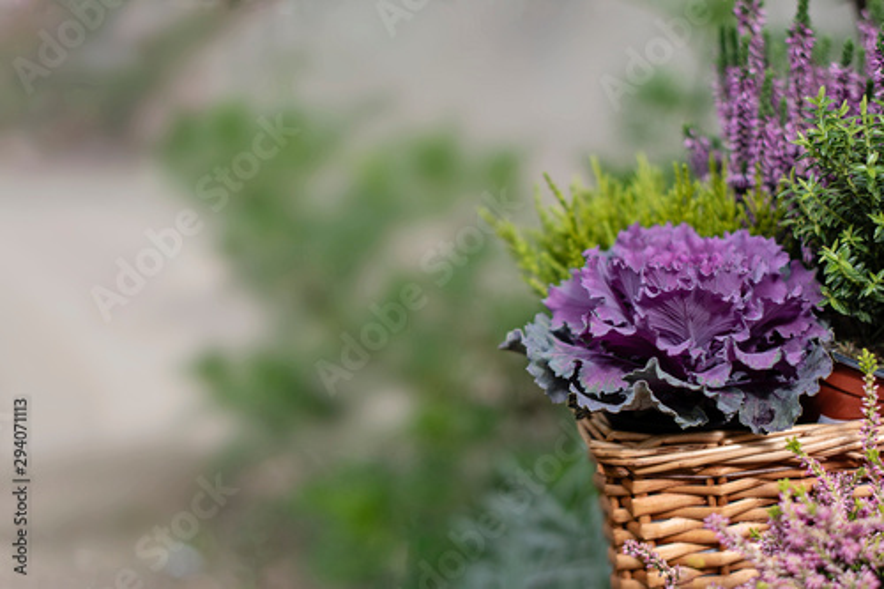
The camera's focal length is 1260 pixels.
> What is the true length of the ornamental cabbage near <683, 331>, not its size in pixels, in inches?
~8.2 in
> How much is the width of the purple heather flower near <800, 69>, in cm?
~1.8 cm
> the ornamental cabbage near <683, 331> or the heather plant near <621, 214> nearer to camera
The ornamental cabbage
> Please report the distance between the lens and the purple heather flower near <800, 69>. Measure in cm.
~92.5 cm
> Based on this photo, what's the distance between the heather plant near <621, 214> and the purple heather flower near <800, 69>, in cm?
~17.7 cm
